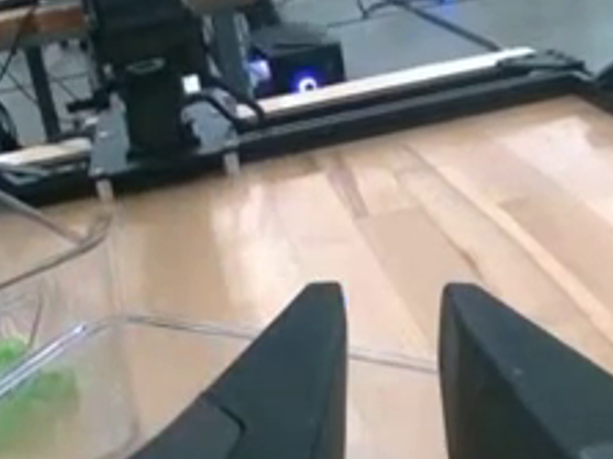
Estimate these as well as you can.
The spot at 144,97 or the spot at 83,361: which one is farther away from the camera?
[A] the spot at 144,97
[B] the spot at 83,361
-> [A]
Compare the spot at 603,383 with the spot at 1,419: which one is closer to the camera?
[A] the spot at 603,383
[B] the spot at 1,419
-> [A]
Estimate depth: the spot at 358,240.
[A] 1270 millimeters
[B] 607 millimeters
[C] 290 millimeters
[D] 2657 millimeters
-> [B]
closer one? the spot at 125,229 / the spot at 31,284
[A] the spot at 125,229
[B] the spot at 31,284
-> [B]
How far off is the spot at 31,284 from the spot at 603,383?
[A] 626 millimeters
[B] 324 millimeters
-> [B]
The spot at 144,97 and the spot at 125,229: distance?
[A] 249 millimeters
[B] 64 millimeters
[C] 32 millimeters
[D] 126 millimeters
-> [D]
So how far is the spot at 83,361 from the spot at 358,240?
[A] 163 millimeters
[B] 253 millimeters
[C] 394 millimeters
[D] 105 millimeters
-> [B]
